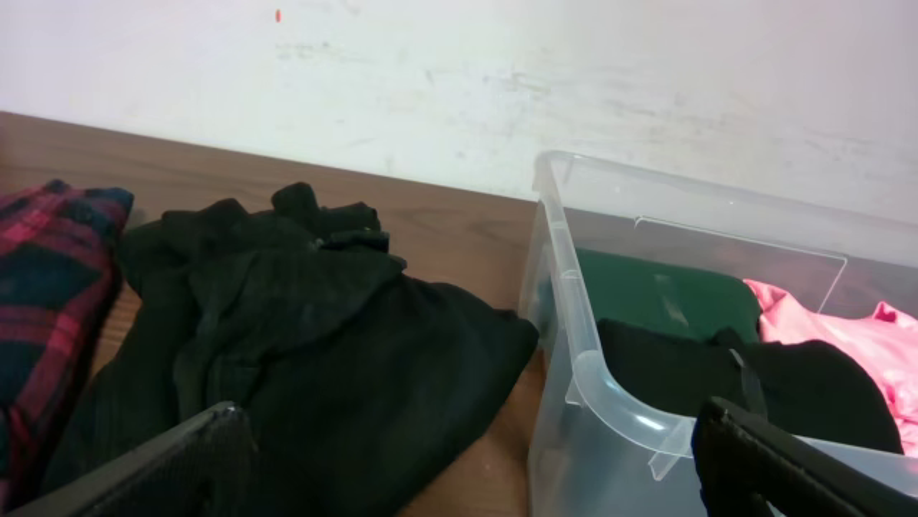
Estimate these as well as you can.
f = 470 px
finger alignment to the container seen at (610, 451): Right by 2.2 inches, down by 2.8 inches.
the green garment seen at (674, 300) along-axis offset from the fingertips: 8.6 inches.
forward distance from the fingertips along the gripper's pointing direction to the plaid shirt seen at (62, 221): 9.0 inches.
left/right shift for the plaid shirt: Left by 11.0 inches.
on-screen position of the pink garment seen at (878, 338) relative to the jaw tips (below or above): Above.
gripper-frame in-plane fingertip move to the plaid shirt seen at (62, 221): Left by 11.0 inches, down by 1.8 inches.
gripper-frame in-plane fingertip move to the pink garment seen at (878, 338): Right by 13.2 inches, down by 5.8 inches.
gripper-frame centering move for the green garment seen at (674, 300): Right by 6.1 inches, down by 4.1 inches.
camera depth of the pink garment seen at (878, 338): 14.6 inches.
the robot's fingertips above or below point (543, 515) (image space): Above.
